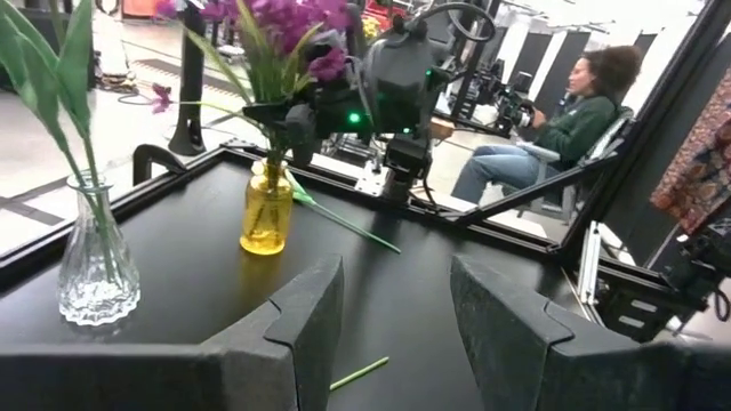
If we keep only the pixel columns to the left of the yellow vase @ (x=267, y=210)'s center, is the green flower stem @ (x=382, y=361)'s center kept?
No
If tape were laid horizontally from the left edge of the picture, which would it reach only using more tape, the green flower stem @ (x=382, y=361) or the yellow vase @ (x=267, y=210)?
The green flower stem
